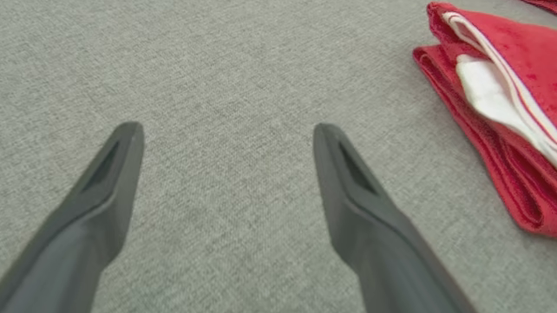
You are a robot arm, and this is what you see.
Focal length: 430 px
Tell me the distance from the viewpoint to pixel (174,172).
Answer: It's roughly 15.4cm from the lens.
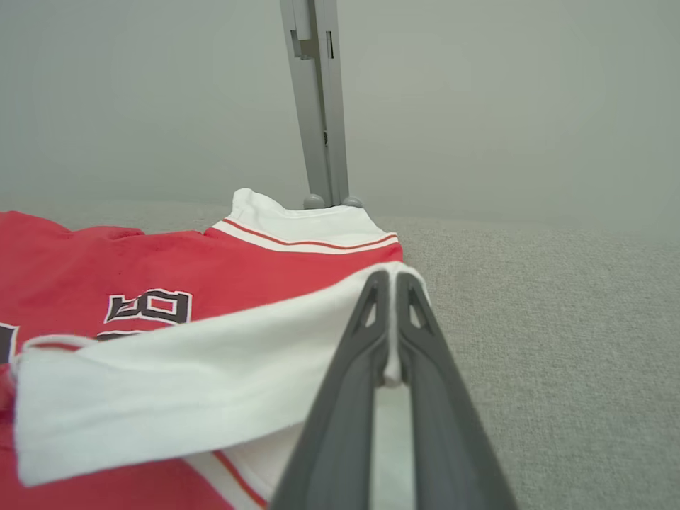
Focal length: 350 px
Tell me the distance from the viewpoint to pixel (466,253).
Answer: It's roughly 28.3cm from the lens.
